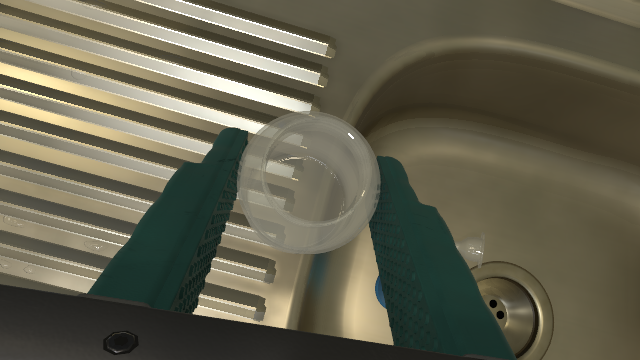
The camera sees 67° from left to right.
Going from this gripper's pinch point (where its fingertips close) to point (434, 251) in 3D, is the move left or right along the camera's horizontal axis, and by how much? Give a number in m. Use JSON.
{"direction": "right", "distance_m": 0.037}

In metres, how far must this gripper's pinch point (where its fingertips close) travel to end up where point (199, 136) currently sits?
0.140

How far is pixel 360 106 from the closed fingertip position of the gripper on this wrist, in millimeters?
149

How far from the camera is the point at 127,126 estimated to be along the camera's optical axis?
320 millimetres

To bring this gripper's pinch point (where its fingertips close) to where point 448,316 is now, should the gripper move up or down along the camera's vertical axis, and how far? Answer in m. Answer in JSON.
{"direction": "down", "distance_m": 0.036}

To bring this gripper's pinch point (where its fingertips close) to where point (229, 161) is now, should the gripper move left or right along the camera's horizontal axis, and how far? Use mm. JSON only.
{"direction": "left", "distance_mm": 26}

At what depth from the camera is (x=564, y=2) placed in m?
0.373

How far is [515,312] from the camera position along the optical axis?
1.679 feet

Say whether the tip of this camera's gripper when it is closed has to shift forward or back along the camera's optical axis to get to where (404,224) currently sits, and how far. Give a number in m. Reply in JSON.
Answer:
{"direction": "back", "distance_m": 0.060}

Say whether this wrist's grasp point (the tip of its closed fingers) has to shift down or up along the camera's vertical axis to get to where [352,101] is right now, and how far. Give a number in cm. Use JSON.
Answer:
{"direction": "up", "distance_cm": 5.1}

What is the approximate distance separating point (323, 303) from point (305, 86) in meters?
0.223

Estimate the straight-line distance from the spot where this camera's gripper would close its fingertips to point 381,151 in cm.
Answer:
29.2

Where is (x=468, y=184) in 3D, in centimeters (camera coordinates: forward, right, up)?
(50.3, 15.5, -0.5)

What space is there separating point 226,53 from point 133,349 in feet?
0.960

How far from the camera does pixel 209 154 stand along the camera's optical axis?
0.169 metres

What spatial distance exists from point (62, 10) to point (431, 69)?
27.3 cm

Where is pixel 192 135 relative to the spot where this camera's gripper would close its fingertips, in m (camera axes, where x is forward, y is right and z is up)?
(0.115, -0.081, 0.025)

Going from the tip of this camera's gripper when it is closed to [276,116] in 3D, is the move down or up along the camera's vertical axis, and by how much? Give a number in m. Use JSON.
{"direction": "up", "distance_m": 0.039}

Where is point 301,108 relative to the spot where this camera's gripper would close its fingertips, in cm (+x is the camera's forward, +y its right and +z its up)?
(12.8, -0.8, 4.5)

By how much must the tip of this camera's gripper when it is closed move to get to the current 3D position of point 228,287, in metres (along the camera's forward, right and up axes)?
(0.108, -0.055, -0.076)
